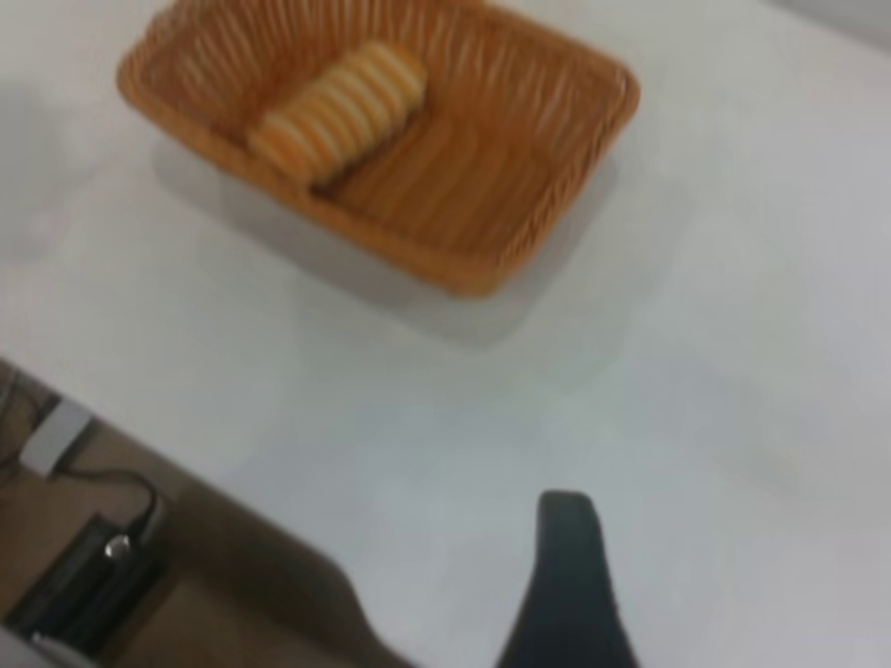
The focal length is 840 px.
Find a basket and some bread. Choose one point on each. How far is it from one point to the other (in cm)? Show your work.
Basket: pixel (467, 269), depth ≈ 47.0 cm
Bread: pixel (340, 107), depth ≈ 57.0 cm
Offset across the image ≈ 14.2 cm
Depth offset = 57.0 − 47.0 = 10.0 cm
Total distance = √(offset across the image² + depth offset²) = √(14.2² + 10.0²) = 17.4 cm
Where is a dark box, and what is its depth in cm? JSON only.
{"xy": [82, 574], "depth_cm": 122.4}
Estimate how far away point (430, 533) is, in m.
0.500
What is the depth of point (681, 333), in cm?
56.1
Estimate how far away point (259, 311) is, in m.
0.562
